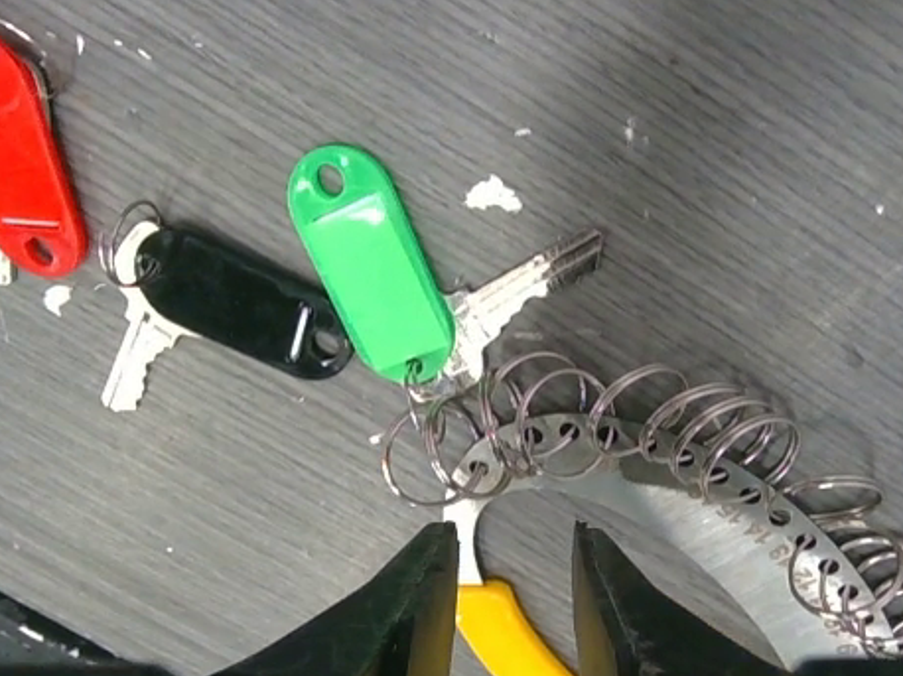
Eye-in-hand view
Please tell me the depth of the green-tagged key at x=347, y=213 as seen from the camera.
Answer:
0.147m
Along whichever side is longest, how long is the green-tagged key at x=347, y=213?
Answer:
0.048m
